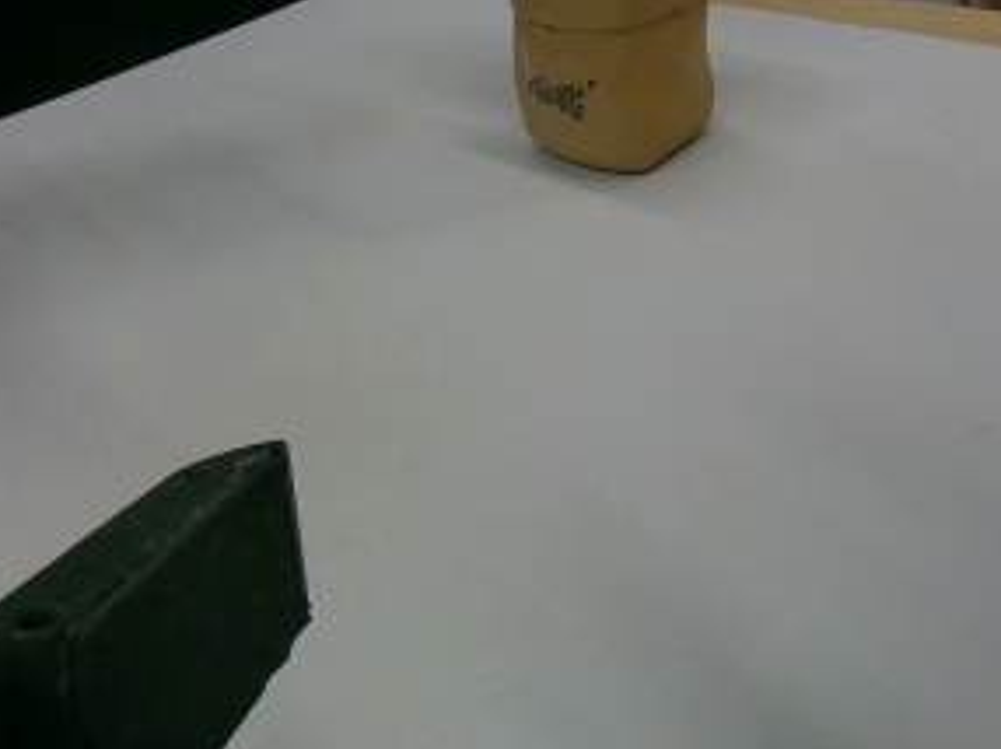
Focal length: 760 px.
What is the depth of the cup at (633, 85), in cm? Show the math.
Real size ≈ 8.1 cm
Edges: (516, 85), (712, 85)
Size in pixels = 712 − 516 = 196 px
Depth = focal length × real size / size in pixels = 760 × 8.1 / 196 = 31.4 cm
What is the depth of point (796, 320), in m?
0.24
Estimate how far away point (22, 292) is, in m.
0.32
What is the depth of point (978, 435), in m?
0.19
